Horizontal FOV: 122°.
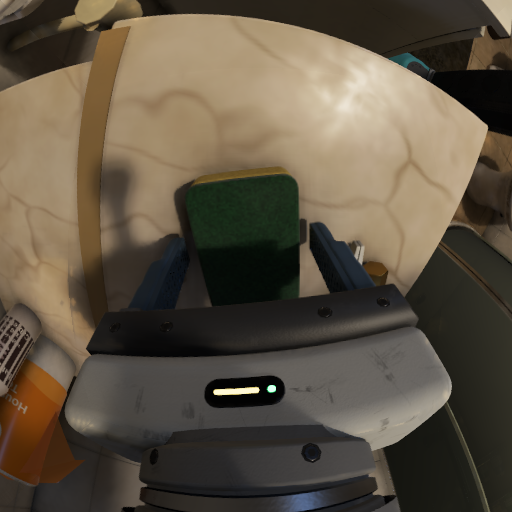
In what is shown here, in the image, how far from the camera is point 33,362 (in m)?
0.21

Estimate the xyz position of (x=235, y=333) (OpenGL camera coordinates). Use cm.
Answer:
(-0.6, -2.3, -6.7)

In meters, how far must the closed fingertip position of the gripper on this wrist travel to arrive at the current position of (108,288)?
0.14

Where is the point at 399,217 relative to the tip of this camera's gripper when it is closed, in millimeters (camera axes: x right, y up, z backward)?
(126, 23, -11)

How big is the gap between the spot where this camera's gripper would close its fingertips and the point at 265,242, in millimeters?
22

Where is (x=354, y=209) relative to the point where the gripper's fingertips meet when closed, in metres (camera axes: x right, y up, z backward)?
(0.081, 0.026, -0.007)

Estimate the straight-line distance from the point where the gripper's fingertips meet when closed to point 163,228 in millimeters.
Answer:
65

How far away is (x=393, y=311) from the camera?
6.6 centimetres

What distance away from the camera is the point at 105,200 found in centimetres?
15.4

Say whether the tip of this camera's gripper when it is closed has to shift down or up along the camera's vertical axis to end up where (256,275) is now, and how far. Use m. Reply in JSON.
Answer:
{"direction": "down", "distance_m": 0.022}

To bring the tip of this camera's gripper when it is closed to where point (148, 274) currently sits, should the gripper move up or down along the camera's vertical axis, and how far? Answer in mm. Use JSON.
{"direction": "down", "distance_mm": 20}

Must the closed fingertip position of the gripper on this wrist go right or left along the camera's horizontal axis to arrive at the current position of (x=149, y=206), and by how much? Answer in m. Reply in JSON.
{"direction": "left", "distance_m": 0.072}

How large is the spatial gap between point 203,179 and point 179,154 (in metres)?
0.03

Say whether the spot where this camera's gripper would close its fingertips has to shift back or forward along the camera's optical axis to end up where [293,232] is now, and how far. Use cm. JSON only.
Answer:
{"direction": "back", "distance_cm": 2.1}

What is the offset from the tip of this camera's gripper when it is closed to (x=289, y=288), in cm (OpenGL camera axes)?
(2.9, -3.2, -0.1)

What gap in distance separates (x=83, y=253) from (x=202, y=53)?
18.5cm

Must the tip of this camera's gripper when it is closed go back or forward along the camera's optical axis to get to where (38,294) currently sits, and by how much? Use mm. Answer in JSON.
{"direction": "forward", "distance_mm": 41}

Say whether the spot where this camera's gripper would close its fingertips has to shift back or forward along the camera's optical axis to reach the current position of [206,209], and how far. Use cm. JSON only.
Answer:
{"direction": "back", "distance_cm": 3.2}

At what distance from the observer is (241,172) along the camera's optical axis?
0.14 meters

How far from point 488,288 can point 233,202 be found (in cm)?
99.6
